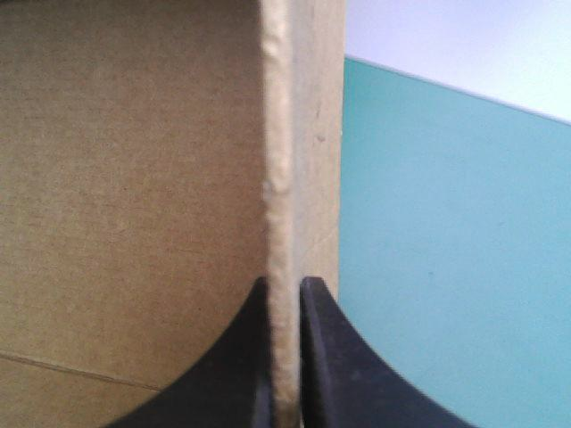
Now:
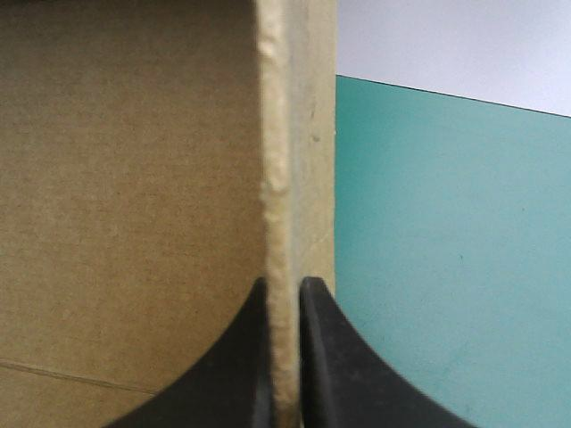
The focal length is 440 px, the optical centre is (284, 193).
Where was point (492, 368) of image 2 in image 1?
[453, 396]
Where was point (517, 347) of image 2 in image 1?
[480, 373]
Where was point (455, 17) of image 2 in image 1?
out of view
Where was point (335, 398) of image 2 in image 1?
on the gripper
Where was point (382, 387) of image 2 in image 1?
on the gripper
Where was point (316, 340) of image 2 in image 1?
on the gripper
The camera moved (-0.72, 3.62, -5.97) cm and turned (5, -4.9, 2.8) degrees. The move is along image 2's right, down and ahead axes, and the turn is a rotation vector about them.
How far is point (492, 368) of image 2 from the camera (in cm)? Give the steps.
Match in image 1: (453, 396)
Lens distortion: small
Corrected for the turn = (453, 396) rotated by (-5, 4.9, -2.8) degrees = (519, 444)
Shift in y = 444 - 368 = 76 px
Pixels from centre = 444 - 193 = 251 px
Depth = (focal length * move down - pixels from centre * move ahead) / shift = (440 * 3.62 - 251 * (-5.97)) / 76 = (1592.8 - (-1498.47)) / 76 = 3091.27 / 76 = 40.7 cm
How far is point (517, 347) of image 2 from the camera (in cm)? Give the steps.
Match in image 1: (480, 373)
Lens distortion: small
Corrected for the turn = (480, 373) rotated by (-5, 4.9, -2.8) degrees = (547, 417)
Shift in y = 417 - 347 = 70 px
Pixels from centre = 417 - 193 = 224 px
Depth = (focal length * move down - pixels from centre * move ahead) / shift = (440 * 3.62 - 224 * (-5.97)) / 70 = (1592.8 - (-1337.28)) / 70 = 2930.08 / 70 = 41.9 cm
